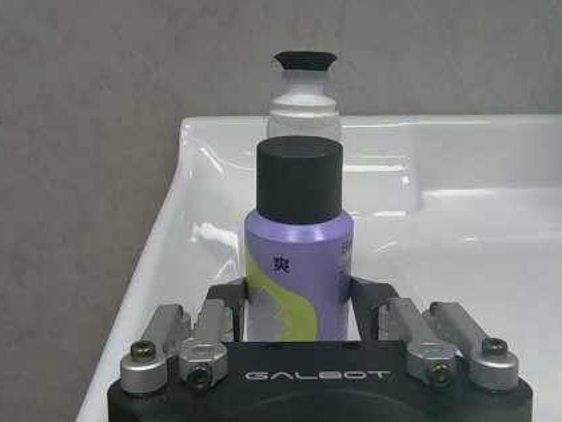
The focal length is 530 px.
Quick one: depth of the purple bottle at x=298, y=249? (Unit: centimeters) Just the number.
20.2
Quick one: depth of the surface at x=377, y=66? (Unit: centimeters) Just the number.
48.3
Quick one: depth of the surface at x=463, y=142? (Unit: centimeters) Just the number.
49.2
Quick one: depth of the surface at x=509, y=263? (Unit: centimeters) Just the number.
42.8
